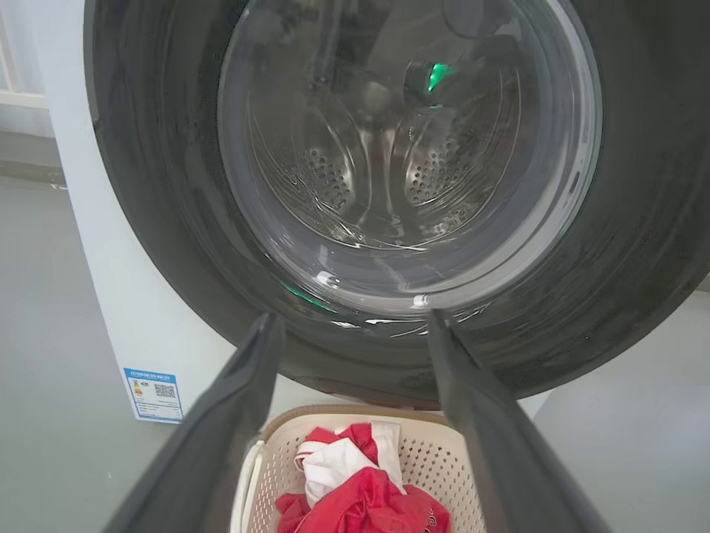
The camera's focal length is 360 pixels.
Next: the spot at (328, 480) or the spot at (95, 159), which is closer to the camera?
The spot at (95, 159) is nearer the lens.
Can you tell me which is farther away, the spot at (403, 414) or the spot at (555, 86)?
The farther one is the spot at (403, 414).
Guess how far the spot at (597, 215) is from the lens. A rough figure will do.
I'd say 329 millimeters.
